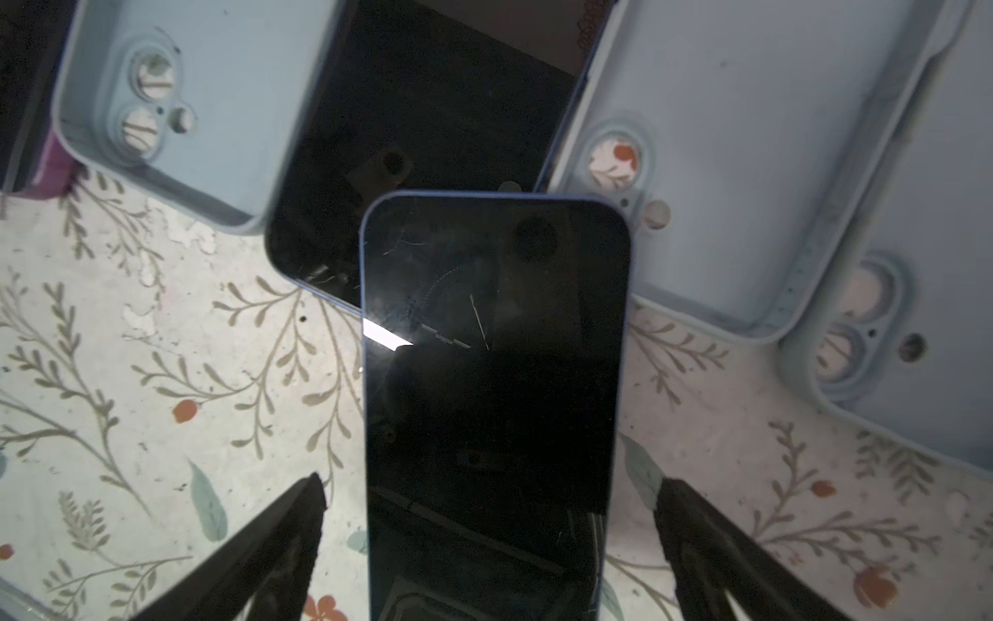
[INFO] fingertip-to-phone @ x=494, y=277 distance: 5.7 cm
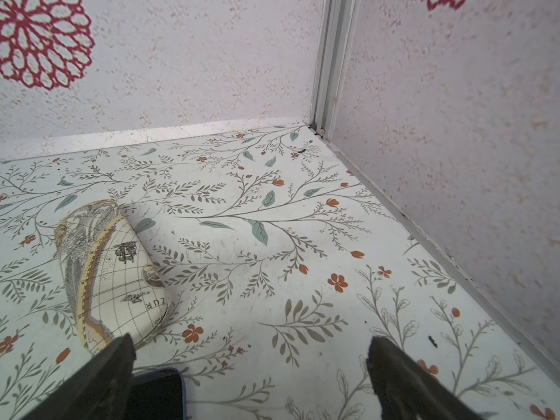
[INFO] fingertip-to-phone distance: 10.6 cm
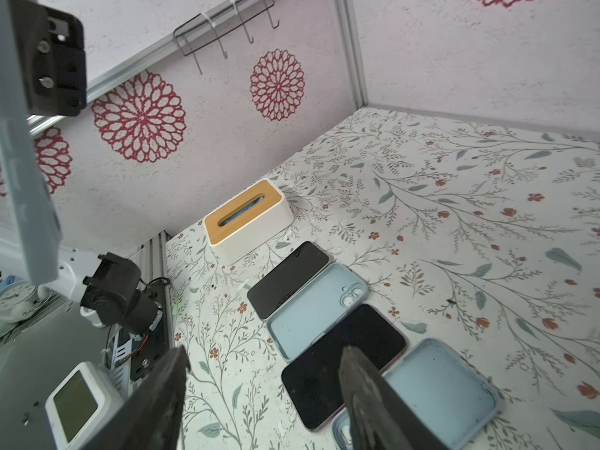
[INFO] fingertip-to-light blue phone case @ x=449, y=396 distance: 26.1 cm
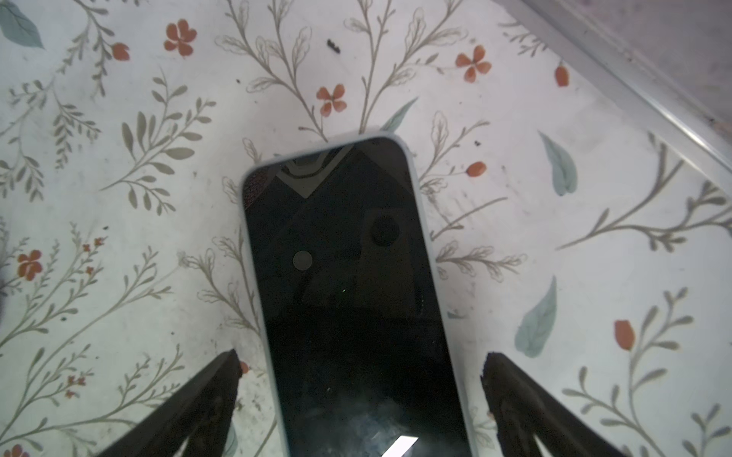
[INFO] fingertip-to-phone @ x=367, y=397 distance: 2.2 cm
